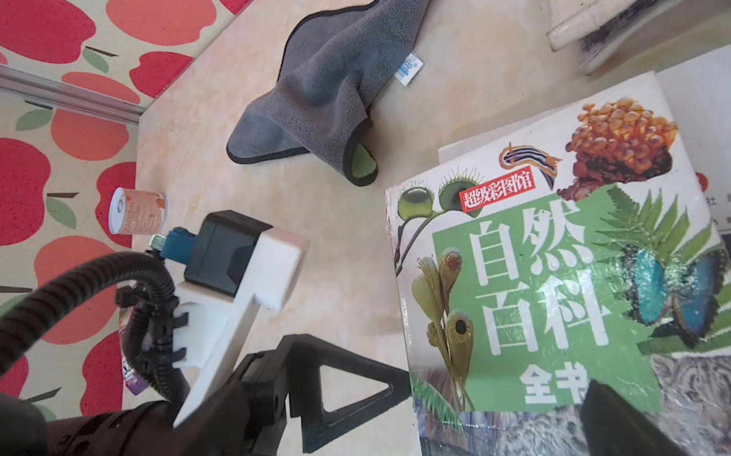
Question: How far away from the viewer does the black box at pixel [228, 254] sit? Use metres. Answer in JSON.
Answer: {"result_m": 0.158}

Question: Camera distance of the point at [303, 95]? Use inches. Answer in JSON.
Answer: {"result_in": 15.6}

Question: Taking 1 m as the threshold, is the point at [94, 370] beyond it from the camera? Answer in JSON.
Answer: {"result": false}

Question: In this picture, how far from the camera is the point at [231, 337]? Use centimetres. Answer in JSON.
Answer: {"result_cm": 15.7}

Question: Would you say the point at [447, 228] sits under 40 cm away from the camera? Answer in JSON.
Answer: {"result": true}

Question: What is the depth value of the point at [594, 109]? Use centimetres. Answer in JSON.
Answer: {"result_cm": 16.9}

